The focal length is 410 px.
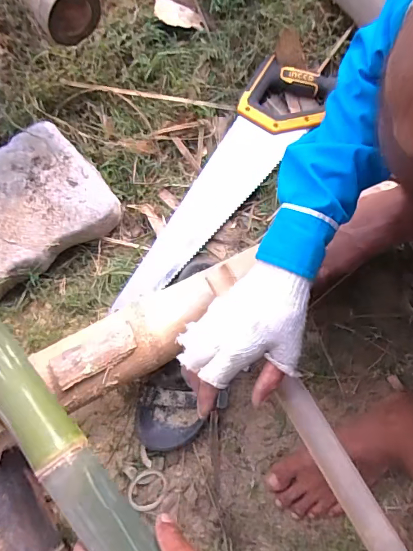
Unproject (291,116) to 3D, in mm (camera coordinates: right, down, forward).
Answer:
(145, -272, 682)

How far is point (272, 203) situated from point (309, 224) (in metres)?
0.310

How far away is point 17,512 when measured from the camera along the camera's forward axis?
51.0cm

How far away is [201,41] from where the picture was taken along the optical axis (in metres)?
0.684

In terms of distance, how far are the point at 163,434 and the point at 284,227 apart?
1.202 feet

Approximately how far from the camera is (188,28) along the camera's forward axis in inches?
26.86

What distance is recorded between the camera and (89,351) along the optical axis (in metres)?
0.485

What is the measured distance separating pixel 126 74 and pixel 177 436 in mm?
587

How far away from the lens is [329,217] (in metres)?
0.386

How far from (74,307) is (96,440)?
20.1cm

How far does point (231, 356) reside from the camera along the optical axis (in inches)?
15.56

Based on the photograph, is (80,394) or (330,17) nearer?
(80,394)

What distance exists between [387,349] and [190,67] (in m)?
0.566

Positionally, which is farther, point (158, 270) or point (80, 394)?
point (158, 270)

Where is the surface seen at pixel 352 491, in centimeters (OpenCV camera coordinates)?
(16.2, 23.9, 45.9)

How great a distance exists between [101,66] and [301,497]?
738 mm

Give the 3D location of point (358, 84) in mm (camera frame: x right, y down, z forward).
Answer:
(141, -177, 367)

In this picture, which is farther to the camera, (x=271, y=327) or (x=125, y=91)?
(x=125, y=91)

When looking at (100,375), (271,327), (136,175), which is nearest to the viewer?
(271,327)

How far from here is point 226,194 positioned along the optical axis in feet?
2.211

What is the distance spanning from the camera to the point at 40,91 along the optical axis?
651 mm

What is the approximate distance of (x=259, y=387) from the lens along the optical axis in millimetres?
404

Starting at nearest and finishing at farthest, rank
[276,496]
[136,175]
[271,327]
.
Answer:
[271,327] < [276,496] < [136,175]
